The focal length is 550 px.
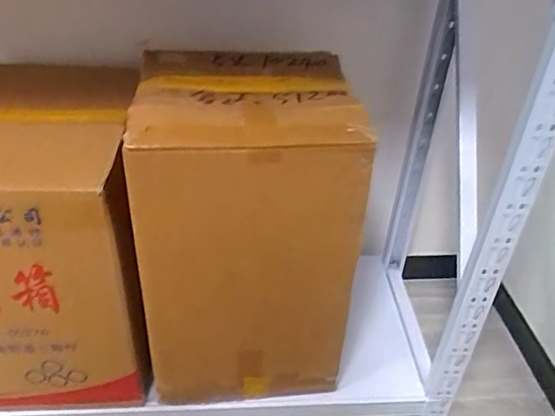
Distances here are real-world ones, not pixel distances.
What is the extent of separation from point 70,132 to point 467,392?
3.044 ft

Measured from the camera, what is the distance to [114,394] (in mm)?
901

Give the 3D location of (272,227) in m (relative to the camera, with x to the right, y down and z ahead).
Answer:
(-0.007, 0.026, 0.738)

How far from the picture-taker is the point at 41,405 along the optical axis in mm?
894

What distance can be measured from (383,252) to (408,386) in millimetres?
408

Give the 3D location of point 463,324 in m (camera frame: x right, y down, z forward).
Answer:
(0.298, 0.187, 0.865)

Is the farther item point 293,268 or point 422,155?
point 422,155

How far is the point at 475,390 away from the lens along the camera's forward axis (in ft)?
3.764

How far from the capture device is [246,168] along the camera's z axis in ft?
2.172

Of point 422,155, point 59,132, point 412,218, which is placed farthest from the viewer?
point 412,218

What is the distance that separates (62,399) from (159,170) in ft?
1.543

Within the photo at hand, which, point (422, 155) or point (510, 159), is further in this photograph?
point (422, 155)

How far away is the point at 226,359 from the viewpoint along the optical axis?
88.4cm

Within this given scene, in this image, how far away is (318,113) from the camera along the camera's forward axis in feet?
2.259

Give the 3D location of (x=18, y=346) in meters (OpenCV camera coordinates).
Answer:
(-0.389, 0.208, 0.829)

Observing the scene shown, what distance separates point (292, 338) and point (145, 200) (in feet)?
1.088

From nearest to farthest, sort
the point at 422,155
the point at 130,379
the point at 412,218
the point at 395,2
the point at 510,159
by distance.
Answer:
1. the point at 395,2
2. the point at 510,159
3. the point at 130,379
4. the point at 422,155
5. the point at 412,218

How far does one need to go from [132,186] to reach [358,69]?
1.328 feet

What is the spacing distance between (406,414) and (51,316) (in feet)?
2.081

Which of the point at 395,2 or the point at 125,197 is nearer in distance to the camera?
the point at 395,2

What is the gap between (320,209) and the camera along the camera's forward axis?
0.716 meters

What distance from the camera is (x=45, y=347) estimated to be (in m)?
0.829

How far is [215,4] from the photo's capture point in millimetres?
676
